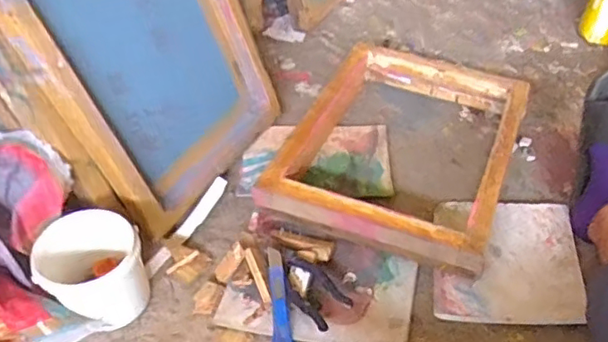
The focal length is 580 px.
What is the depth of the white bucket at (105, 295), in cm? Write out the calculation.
Endpoints: (30, 271), (147, 271)
Real size ≈ 15.3 cm
Size in pixels = 147 - 30 = 117 px
Depth = focal length × real size / size in pixels = 580 × 15.3 / 117 = 75.8 cm
